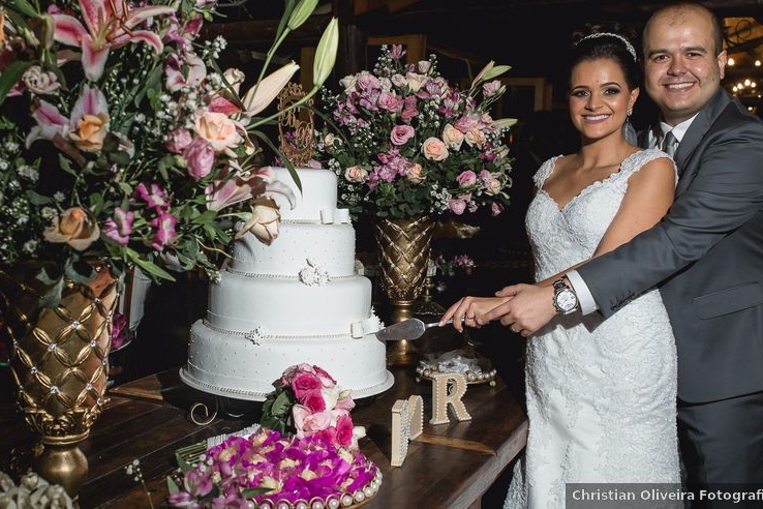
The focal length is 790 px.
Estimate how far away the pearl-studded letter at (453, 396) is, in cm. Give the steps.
Edges: (445, 373), (445, 424)
Physical span ≈ 14.1 cm
Apparent span = 424 − 373 = 51 px
Depth = focal length × physical span / apparent span = 790 × 14.1 / 51 = 218.4 cm
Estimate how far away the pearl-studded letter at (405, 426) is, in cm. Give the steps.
Edges: (402, 399), (401, 466)
Physical span ≈ 15.4 cm
Apparent span = √((402 − 401)² + (466 − 399)²) = 67 px
Depth = focal length × physical span / apparent span = 790 × 15.4 / 67 = 181.6 cm
